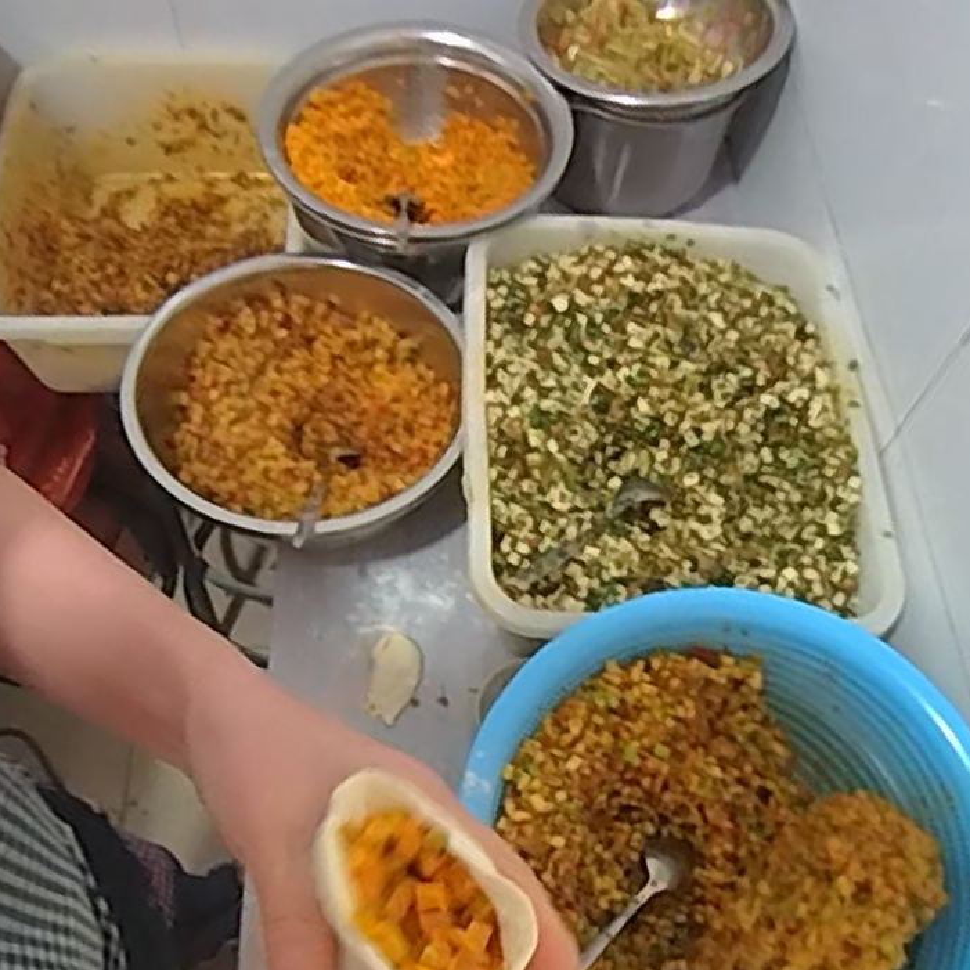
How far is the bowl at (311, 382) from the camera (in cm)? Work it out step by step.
Opposite edges: (119, 399), (459, 399)
True size ~ 27.4 cm
Size in pixels = 459 - 119 = 340 px
Focal length ~ 960 px
Distance from the camera = focal length * true size / size in pixels = 960 * 27.4 / 340 = 77.4 cm
